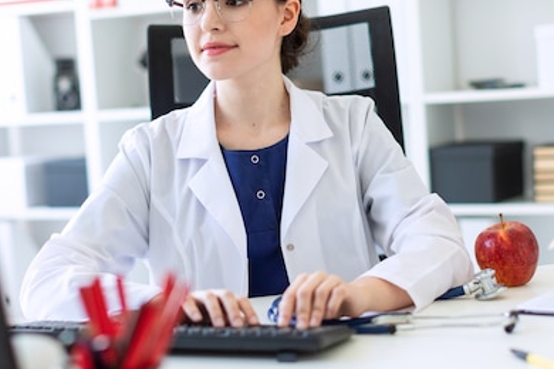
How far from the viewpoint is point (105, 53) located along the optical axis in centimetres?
392

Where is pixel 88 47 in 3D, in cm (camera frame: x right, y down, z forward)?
(-65, -47, 386)

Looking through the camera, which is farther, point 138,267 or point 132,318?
point 138,267

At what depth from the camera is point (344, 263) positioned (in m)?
2.05

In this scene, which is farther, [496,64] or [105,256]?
[496,64]

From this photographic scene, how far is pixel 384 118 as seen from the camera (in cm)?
229

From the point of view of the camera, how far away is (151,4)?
371cm

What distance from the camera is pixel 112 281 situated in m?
1.68

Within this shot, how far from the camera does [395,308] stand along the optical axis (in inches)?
64.7

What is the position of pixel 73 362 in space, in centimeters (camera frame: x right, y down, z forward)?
(-17, 15, 93)

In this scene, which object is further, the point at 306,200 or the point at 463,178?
the point at 463,178

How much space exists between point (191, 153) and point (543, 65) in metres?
1.58

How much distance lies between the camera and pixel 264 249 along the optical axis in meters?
2.02

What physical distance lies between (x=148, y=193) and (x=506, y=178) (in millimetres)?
1650

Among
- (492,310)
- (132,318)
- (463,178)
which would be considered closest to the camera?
(132,318)

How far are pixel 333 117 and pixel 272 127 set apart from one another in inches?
4.6

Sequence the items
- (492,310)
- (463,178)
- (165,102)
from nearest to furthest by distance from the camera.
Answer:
(492,310)
(165,102)
(463,178)

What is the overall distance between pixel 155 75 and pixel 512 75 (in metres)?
1.62

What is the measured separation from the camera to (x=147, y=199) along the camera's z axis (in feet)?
6.65

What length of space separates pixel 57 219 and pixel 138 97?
533mm

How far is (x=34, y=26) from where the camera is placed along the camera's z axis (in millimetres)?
4273

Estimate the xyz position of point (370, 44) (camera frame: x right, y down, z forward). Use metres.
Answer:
(0.19, -0.29, 2.30)

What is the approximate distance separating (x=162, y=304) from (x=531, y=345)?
0.59 m
